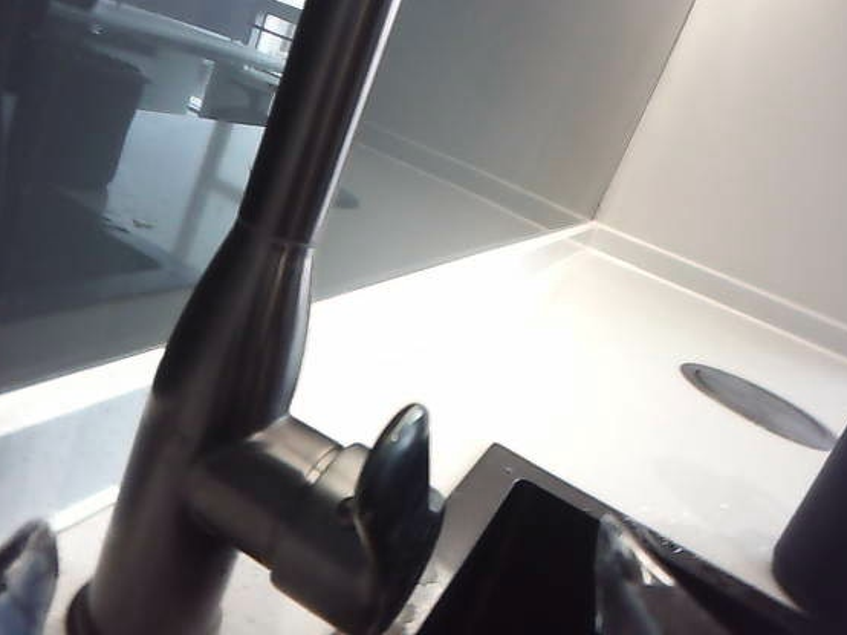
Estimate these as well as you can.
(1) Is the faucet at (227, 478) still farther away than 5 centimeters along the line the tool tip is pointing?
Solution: Yes.
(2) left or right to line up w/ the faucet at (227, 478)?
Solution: left
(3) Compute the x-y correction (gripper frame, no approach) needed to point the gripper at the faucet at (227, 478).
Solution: 3.6 centimeters to the left, then 6.4 centimeters down.
